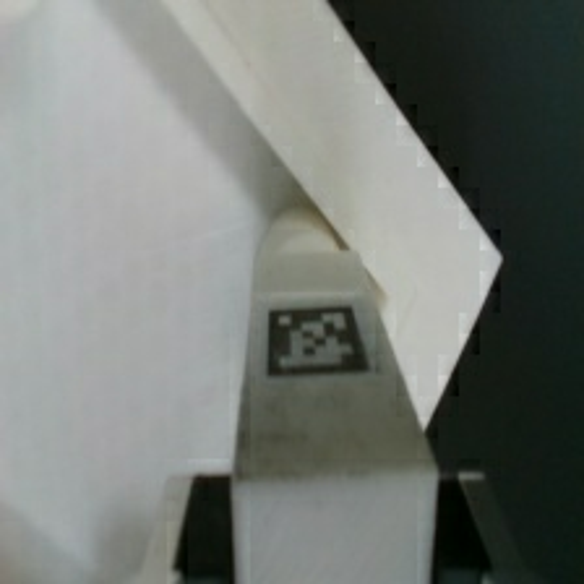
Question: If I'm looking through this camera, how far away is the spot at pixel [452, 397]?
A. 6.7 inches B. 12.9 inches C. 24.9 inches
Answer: A

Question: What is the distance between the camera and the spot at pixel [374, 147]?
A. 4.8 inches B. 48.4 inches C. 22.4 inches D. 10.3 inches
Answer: A

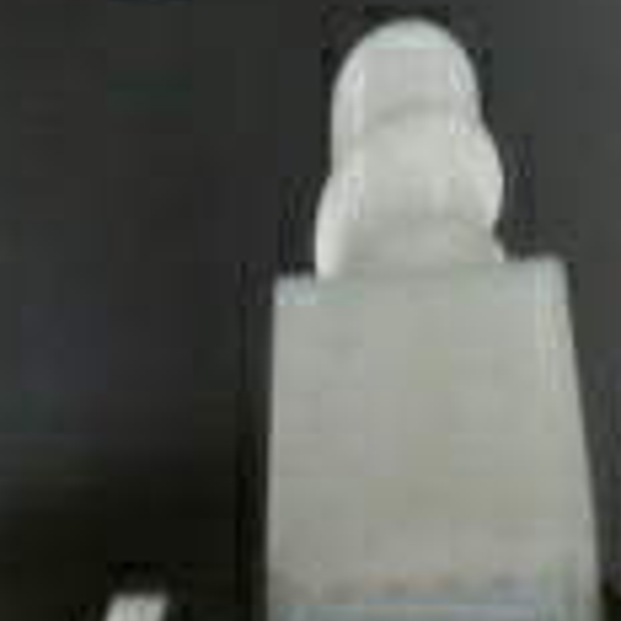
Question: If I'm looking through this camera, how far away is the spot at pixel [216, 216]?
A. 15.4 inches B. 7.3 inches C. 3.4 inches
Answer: B

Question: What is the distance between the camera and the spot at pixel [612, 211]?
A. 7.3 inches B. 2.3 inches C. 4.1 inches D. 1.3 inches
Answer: A

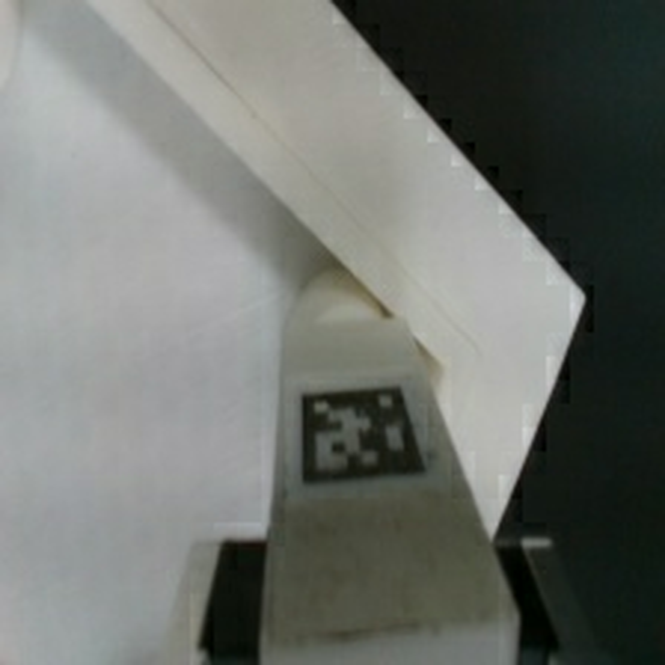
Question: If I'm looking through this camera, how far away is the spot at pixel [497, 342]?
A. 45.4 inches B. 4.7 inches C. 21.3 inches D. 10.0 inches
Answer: B

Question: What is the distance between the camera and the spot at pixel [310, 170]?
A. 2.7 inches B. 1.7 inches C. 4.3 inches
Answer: C

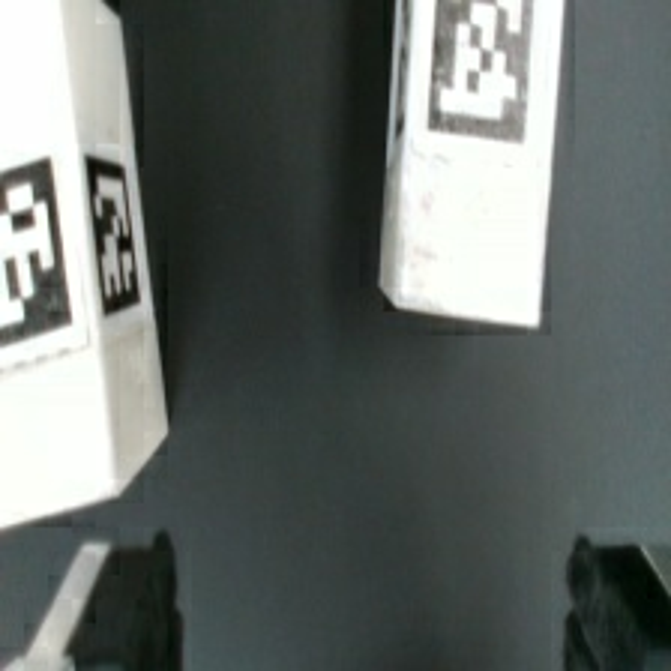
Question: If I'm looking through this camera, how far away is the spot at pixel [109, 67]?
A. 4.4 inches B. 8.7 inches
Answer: A

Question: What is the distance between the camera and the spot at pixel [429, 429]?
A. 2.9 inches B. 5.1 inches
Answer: B

